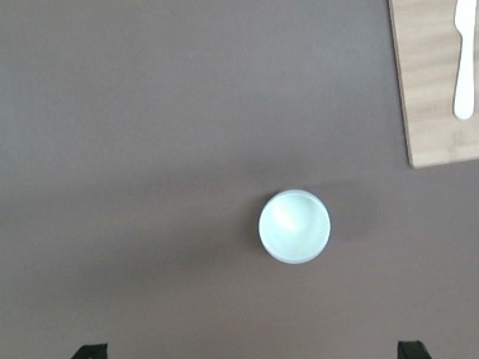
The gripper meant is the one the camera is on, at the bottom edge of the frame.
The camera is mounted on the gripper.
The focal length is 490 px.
> What's the along-axis gap between the gripper tips and the white cup? Measure in m.
0.416
> I need to center on the white cup. Shift left or right?
right
